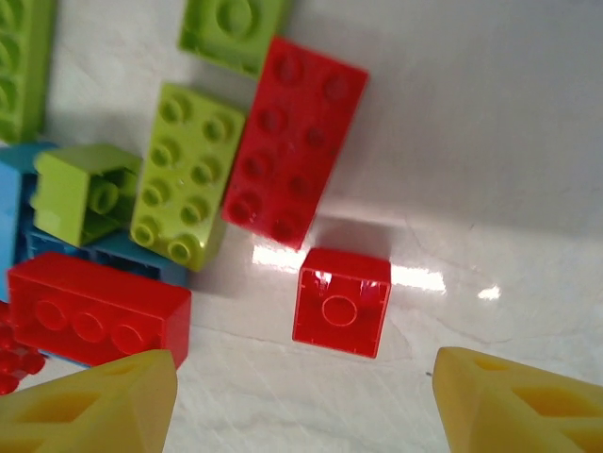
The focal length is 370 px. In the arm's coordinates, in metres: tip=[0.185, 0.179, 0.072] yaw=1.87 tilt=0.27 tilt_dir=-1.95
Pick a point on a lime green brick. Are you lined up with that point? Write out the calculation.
Lime green brick: pixel (176, 222)
Going straight down, the gripper lands at: (326, 293)
Error right in the picture ≈ -0.058 m
Error up in the picture ≈ 0.023 m
Picture right, in the arm's axes = (cos(yaw), sin(yaw)) = (cos(1.87), sin(1.87)) = (-0.295, 0.956)
Picture up, in the arm's axes = (-sin(yaw), cos(yaw)) = (-0.956, -0.295)
Move = error right × picture right + error up × picture up = -0.058 × (-0.295, 0.956) + 0.023 × (-0.956, -0.295) = (-0.005, -0.062) m
Target = tip + move = (0.185, 0.179) + (-0.005, -0.062) = (0.180, 0.117) m
Distance to move = √((-0.005)² + (-0.062)²) = 0.062 m
Lined up (within 0.02 m)? 0.062 ≥ 0.02, so no
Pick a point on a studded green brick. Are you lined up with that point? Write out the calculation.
Studded green brick: pixel (229, 33)
Going straight down, the gripper lands at: (326, 293)
Error right in the picture ≈ -0.035 m
Error up in the picture ≈ 0.088 m
Picture right, in the arm's axes = (cos(yaw), sin(yaw)) = (cos(1.87), sin(1.87)) = (-0.295, 0.956)
Picture up, in the arm's axes = (-sin(yaw), cos(yaw)) = (-0.956, -0.295)
Move = error right × picture right + error up × picture up = -0.035 × (-0.295, 0.956) + 0.088 × (-0.956, -0.295) = (-0.074, -0.059) m
Target = tip + move = (0.185, 0.179) + (-0.074, -0.059) = (0.111, 0.120) m
Distance to move = √((-0.074)² + (-0.059)²) = 0.095 m
Lined up (within 0.02 m)? 0.095 ≥ 0.02, so no
